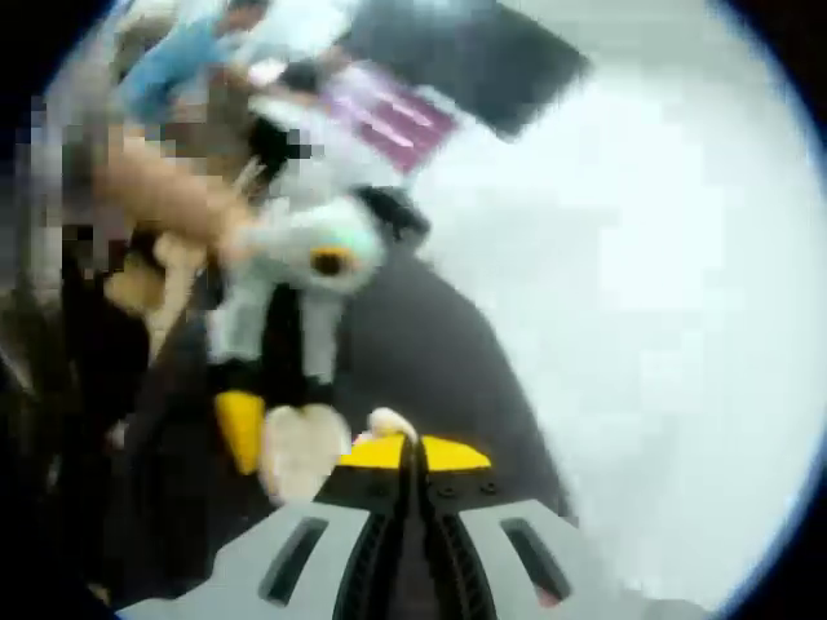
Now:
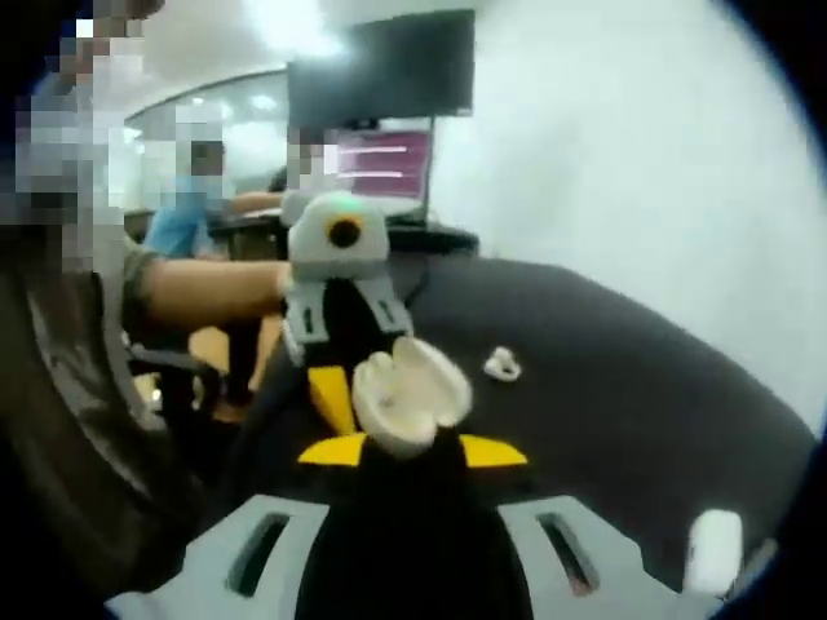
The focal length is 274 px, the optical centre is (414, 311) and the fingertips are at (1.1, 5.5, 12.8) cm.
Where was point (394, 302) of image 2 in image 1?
[327, 343]
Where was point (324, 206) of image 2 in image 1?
[329, 233]
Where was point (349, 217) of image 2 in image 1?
[345, 255]
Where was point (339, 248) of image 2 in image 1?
[315, 271]
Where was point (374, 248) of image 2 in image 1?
[347, 287]
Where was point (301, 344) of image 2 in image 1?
[231, 354]
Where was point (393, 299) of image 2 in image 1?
[328, 336]
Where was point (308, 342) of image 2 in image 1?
[238, 356]
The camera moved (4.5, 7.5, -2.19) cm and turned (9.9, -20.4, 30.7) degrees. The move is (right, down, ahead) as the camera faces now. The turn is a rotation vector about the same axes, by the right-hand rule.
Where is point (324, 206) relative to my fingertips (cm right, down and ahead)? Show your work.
In image 1: (329, 233)
Lens distortion: too large to triangulate
Depth by eye ≈ 17.3 cm
Right of the camera ≈ -6.2 cm
Down from the camera ≈ -7.4 cm
From the fingertips = (right, down, depth) − fingertips = (-6.2, -7.4, 17.3) − (1.1, 5.5, 12.8) = (-7.3, -12.9, 4.5) cm
Between the fingers? no
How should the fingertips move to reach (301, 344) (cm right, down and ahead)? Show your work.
In image 1: (231, 354)
Lens distortion: too large to triangulate
Depth by eye ≈ 16.3 cm
Right of the camera ≈ -7.2 cm
Down from the camera ≈ 2.1 cm
From the fingertips = (right, down, depth) − fingertips = (-7.2, 2.1, 16.3) − (1.1, 5.5, 12.8) = (-8.3, -3.4, 3.5) cm
Between the fingers? no
